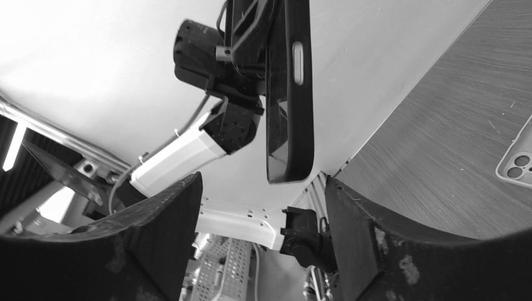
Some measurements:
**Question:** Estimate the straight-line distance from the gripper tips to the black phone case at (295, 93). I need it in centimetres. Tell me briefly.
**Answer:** 5.3 cm away.

